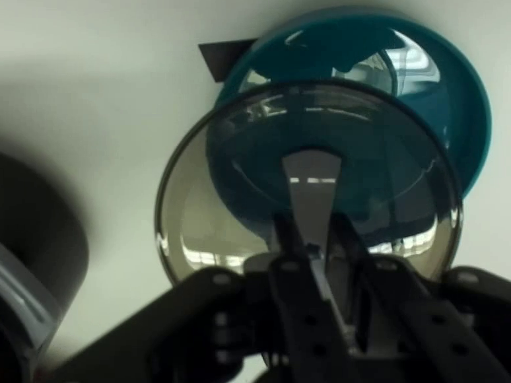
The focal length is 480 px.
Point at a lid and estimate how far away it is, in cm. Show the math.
Location: (337, 119)
Endpoints: (162, 183), (454, 177)
Apparent size = √((454 − 162)² + (183 − 177)²) = 292 px
True size ≈ 10.4 cm
Distance = focal length × true size / apparent size = 480 × 10.4 / 292 = 17.1 cm
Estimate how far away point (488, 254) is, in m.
0.259
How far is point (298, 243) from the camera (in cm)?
14.3
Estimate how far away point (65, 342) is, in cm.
33.7
